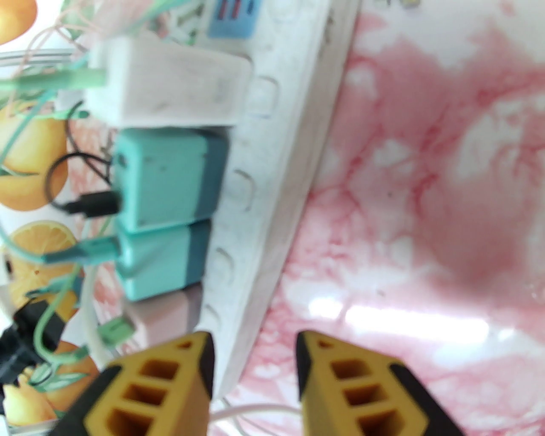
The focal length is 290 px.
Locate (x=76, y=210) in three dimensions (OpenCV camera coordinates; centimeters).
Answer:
(-7.0, 0.1, 9.5)

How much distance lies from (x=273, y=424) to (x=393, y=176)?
22.2cm

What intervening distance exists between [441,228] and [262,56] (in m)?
0.10

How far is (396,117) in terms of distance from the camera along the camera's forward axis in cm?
10.2

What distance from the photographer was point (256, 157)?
11.6 centimetres

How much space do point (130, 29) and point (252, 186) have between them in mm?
273

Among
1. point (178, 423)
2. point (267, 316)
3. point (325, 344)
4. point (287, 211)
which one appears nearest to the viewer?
point (178, 423)

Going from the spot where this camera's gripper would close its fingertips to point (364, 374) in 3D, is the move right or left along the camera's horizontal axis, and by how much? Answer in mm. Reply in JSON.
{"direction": "right", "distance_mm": 27}

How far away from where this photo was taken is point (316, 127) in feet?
0.37

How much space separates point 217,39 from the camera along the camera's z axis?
0.12 m

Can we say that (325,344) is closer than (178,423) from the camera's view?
No

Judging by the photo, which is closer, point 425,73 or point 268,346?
point 425,73

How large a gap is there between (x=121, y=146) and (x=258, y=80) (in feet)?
0.20

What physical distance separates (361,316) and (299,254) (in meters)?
0.05

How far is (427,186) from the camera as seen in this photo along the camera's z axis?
9.8 cm

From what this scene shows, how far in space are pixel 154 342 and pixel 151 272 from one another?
0.04 m

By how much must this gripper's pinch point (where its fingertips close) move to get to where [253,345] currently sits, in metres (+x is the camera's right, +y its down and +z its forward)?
(-0.004, 0.047, 0.090)

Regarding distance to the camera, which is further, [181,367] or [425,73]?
[425,73]

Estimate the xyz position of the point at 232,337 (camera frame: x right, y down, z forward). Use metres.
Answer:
(-0.013, 0.075, 0.151)

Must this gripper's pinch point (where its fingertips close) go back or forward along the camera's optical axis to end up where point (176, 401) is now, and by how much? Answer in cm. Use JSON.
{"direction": "back", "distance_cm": 4.0}

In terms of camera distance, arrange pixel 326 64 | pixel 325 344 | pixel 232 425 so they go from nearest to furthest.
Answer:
pixel 325 344, pixel 326 64, pixel 232 425

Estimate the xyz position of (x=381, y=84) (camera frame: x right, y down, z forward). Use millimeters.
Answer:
(53, -52, 103)

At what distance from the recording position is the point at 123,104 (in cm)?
7.8

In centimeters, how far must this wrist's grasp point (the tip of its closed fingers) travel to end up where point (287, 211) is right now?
6.0

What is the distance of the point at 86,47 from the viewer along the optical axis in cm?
39.1

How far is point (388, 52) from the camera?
0.316 ft

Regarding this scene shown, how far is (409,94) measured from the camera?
0.313ft
